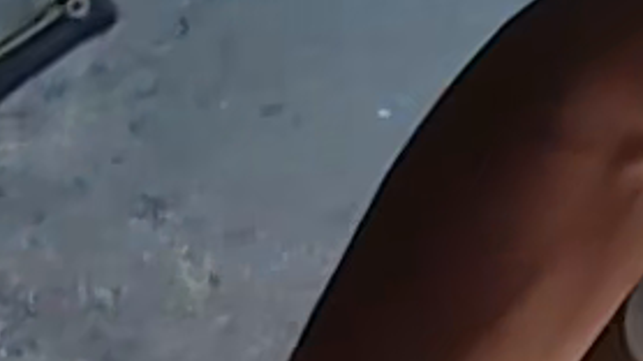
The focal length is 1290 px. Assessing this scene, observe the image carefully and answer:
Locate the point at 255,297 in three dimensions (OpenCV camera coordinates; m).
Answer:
(-0.043, 0.077, 0.853)

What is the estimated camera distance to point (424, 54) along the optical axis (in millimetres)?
952

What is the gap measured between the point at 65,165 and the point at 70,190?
0.064ft

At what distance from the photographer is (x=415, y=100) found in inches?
36.77

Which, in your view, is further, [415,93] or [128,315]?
[415,93]

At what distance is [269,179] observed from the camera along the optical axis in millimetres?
894

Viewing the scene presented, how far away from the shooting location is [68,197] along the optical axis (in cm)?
87.0

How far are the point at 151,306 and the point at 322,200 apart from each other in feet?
0.455

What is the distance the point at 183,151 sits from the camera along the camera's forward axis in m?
0.895

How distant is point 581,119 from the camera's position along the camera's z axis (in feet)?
1.216

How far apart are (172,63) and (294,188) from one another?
0.423 ft

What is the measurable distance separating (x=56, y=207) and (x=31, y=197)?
0.018m

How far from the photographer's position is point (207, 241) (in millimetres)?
866

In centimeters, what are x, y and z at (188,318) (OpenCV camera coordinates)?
(-8.7, 8.9, 84.2)

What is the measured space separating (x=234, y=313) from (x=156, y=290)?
0.054 metres

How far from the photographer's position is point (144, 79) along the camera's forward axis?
35.88 inches

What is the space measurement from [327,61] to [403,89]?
2.31 inches

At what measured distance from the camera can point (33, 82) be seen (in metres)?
0.893

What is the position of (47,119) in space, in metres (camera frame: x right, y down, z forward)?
(-0.190, -0.042, 0.887)
